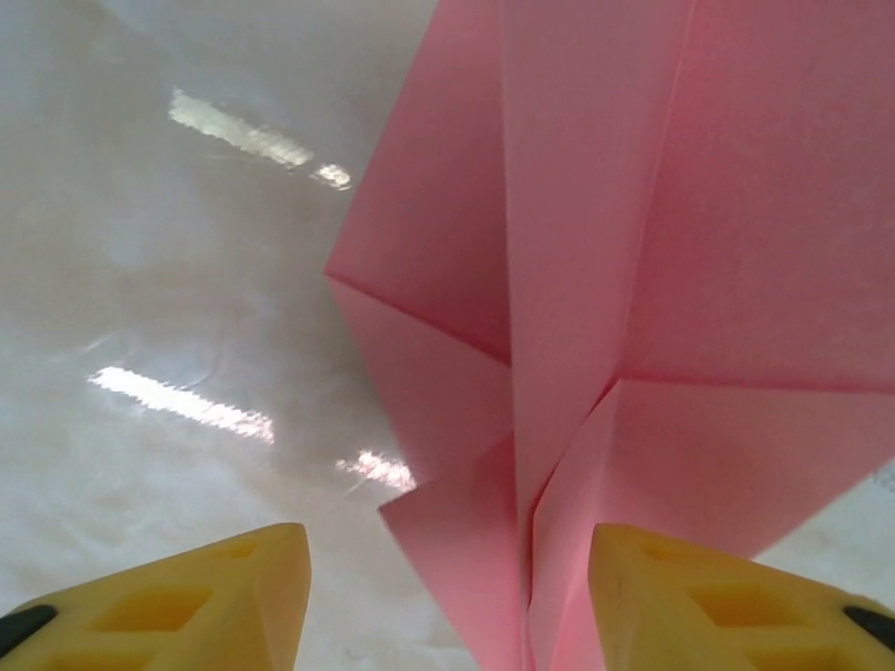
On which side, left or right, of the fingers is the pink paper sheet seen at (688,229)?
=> right
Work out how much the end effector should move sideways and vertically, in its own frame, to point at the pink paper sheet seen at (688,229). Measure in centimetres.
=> right by 4.4 centimetres, up by 4.7 centimetres
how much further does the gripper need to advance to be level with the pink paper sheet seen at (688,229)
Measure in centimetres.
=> approximately 3.2 centimetres
